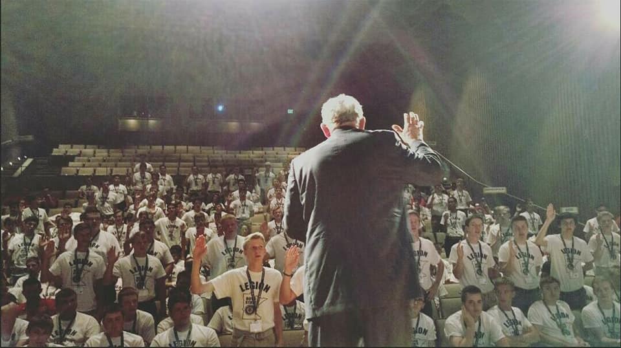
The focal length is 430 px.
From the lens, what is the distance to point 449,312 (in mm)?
3609

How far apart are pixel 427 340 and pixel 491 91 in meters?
3.59

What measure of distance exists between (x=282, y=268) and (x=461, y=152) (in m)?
2.42

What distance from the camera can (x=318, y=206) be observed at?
1.36 metres

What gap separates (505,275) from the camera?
393 centimetres

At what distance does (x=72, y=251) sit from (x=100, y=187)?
13.3 feet

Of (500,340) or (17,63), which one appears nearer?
(17,63)

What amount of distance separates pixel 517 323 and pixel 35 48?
411cm

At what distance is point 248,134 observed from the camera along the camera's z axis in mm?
12734

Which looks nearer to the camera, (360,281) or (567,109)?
(360,281)

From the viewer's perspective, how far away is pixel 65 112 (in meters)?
8.90

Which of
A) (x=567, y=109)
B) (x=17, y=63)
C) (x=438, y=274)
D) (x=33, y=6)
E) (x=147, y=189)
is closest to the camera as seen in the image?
(x=17, y=63)

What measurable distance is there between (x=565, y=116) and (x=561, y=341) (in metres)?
2.66

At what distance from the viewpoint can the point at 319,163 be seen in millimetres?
1359

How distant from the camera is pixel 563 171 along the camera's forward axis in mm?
4785

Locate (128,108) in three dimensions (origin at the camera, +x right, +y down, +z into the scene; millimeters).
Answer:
(-4760, -1699, 11344)

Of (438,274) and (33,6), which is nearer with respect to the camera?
(33,6)

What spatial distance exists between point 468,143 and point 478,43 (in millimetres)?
1436

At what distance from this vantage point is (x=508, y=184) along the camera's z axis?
17.4 feet

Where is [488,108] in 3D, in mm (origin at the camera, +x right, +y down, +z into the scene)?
(2306, -853, 5637)

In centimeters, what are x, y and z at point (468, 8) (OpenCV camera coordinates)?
(135, -142, 371)

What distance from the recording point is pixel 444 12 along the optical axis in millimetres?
4168

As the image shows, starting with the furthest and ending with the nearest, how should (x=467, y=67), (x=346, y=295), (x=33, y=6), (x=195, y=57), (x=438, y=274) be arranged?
1. (x=195, y=57)
2. (x=467, y=67)
3. (x=438, y=274)
4. (x=33, y=6)
5. (x=346, y=295)
